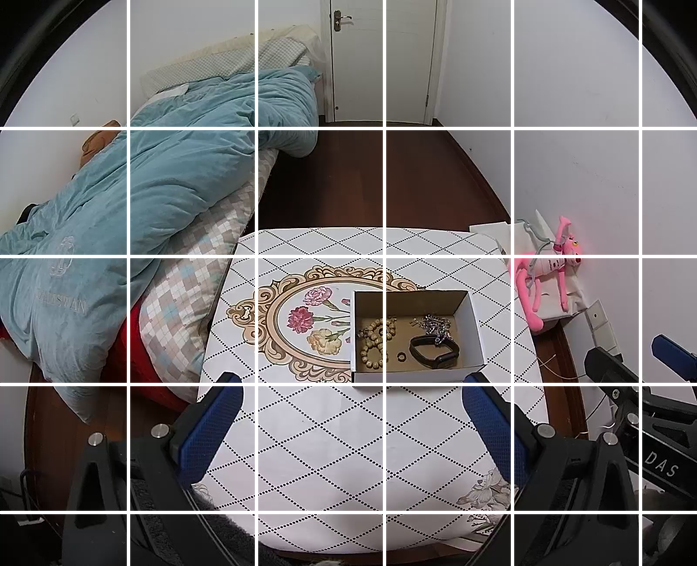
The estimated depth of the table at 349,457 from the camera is 31.4 cm.
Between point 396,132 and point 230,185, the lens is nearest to point 230,185.
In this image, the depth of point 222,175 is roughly 50.0 cm.
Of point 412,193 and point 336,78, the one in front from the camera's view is point 412,193.
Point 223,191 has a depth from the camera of 54.1 cm.
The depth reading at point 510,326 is 41.9 cm.
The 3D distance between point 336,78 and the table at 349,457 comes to 233.0 cm.
